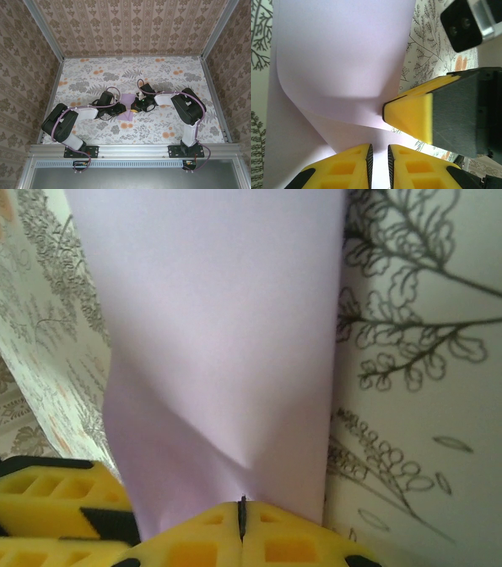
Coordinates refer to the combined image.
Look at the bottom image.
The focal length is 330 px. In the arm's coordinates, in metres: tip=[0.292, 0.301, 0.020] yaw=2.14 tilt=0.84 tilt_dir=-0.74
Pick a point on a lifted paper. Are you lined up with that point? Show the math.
Lifted paper: pixel (219, 316)
Going straight down, the gripper lands at: (262, 500)
Gap right in the picture ≈ -0.013 m
Gap up in the picture ≈ 0.054 m
Picture right, in the arm's axes = (cos(yaw), sin(yaw)) = (cos(2.14), sin(2.14)) = (-0.539, 0.842)
Picture up, in the arm's axes = (-sin(yaw), cos(yaw)) = (-0.842, -0.539)
Move = gap right * picture right + gap up * picture up = -0.013 * (-0.539, 0.842) + 0.054 * (-0.842, -0.539) = (-0.038, -0.040) m
New position = tip + move = (0.292, 0.301) + (-0.038, -0.040) = (0.254, 0.261) m
Length of the move = sqrt((-0.038)^2 + (-0.040)^2) = 0.055 m
Lined up (within 0.02 m)? 0.055 >= 0.02, so no
